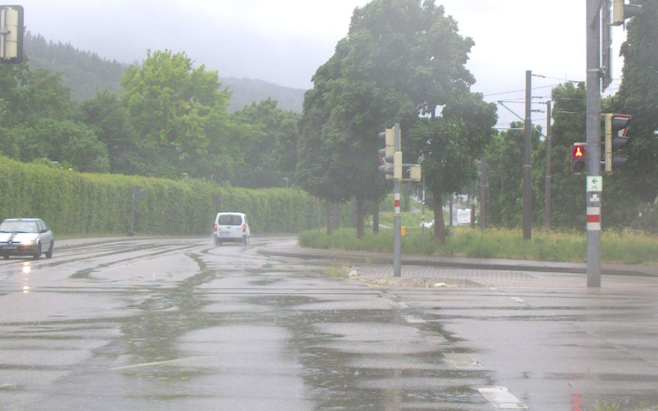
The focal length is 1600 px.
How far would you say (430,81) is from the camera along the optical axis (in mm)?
52803

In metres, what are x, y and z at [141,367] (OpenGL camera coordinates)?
(-1.76, -1.51, -14.88)

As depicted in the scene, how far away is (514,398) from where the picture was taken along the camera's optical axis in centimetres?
1275

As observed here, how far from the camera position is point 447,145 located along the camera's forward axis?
52.9 meters

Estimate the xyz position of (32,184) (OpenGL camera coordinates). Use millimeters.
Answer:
(-14779, 1073, -79119)

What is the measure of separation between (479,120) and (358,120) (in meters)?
4.52

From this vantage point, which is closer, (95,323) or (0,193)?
(95,323)

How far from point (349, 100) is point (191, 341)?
38.2m

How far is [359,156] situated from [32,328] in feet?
116

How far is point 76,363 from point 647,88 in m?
33.1

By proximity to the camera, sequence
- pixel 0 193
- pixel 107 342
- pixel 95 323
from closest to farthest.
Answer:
pixel 107 342, pixel 95 323, pixel 0 193

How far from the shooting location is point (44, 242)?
52.1m

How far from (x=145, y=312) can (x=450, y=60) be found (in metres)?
31.2

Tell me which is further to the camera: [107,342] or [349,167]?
[349,167]

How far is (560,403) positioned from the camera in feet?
39.8

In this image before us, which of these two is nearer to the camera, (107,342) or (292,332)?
(107,342)

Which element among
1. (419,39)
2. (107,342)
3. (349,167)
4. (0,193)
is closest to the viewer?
(107,342)

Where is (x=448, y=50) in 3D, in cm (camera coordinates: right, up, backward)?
(392, 508, -5270)

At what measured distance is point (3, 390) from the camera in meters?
13.0

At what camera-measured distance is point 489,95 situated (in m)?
55.4

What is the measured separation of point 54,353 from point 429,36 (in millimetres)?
38117

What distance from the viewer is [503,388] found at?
1336cm

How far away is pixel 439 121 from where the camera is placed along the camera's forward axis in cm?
5268
